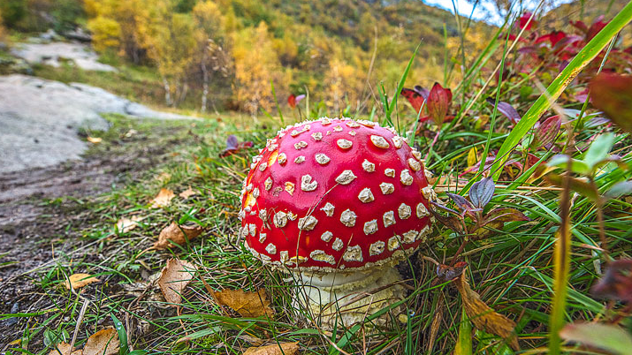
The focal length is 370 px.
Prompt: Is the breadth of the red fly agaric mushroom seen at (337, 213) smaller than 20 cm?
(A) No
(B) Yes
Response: (B)

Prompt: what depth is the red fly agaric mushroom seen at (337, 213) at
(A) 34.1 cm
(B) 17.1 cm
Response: (B)

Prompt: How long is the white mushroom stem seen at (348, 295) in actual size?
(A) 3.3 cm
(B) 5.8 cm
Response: (B)

